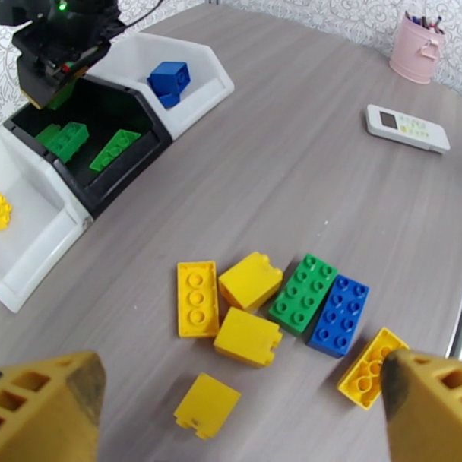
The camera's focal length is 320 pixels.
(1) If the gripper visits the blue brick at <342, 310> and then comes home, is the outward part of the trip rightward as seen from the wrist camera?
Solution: Yes
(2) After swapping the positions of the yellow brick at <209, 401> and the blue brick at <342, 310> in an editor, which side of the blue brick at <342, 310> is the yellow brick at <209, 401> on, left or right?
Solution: Right
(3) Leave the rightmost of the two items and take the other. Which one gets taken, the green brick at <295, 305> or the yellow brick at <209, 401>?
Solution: The yellow brick
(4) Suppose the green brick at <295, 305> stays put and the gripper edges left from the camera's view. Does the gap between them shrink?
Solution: No
